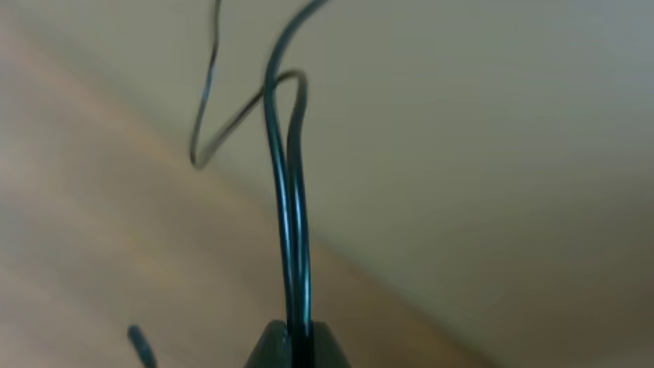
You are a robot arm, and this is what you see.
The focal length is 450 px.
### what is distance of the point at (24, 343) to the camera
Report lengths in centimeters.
Estimated at 34.9 centimeters.

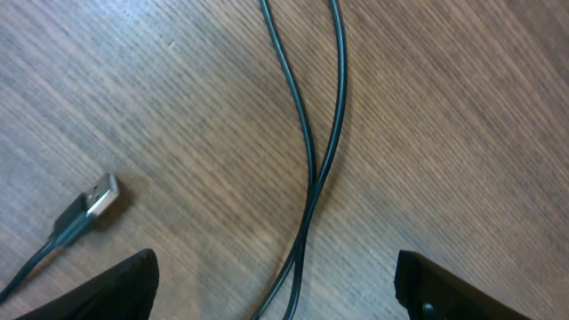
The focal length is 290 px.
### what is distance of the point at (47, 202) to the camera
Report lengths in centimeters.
Estimated at 11.8 centimeters.

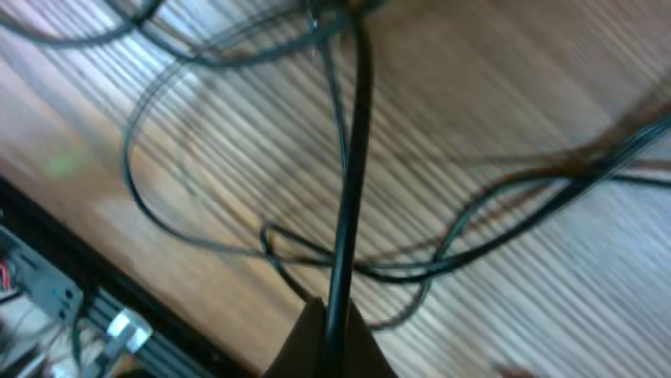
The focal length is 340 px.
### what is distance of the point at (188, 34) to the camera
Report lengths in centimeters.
Estimated at 15.0 centimeters.

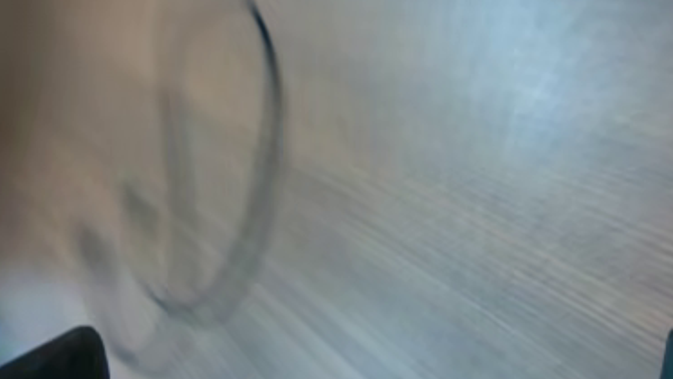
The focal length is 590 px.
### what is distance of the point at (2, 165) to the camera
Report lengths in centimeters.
Estimated at 91.0 centimeters.

